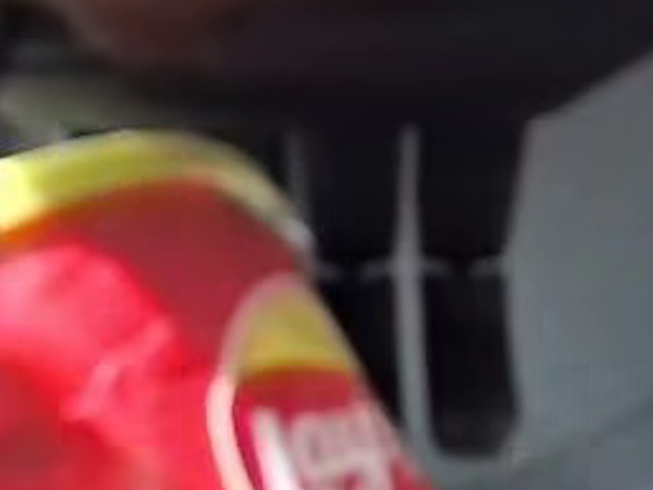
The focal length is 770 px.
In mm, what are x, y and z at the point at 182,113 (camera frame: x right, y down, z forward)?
(-14, -13, 76)

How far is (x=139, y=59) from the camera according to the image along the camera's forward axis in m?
0.066

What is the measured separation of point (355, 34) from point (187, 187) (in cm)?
3.1

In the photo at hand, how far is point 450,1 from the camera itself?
0.211ft

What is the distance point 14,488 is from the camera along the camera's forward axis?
73 millimetres

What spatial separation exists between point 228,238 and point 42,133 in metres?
0.202

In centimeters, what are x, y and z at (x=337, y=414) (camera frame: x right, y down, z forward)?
(0.1, 1.8, 8.2)

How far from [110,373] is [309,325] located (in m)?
0.024

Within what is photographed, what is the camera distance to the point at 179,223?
85 millimetres

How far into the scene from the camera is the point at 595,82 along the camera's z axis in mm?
79

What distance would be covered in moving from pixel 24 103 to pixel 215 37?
19mm

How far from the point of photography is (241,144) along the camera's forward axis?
100mm

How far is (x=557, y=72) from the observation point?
0.248 ft

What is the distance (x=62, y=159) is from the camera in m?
0.085

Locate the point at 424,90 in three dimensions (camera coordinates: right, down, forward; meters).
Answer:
(0.009, -0.015, 0.073)

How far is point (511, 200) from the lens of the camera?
0.111 metres
